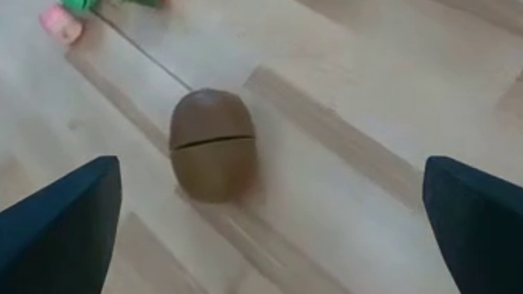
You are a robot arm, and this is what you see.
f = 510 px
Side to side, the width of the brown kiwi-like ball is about 4.7 centimeters.
